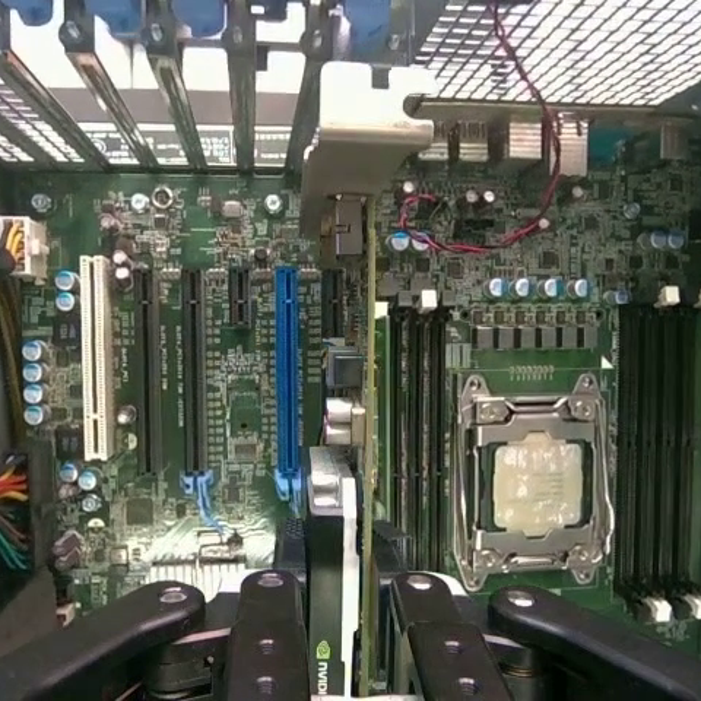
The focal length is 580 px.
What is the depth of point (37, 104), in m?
0.177
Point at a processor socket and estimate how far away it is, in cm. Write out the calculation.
Location: (532, 510)
Endpoints: (529, 396), (535, 569)
Apparent size = √((535 − 529)² + (569 − 396)²) = 173 px
Real size ≈ 8.3 cm
Distance from the camera = focal length × real size ÷ apparent size = 580 × 8.3 ÷ 173 = 27.8 cm
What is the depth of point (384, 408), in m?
0.261
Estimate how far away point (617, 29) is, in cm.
16.7
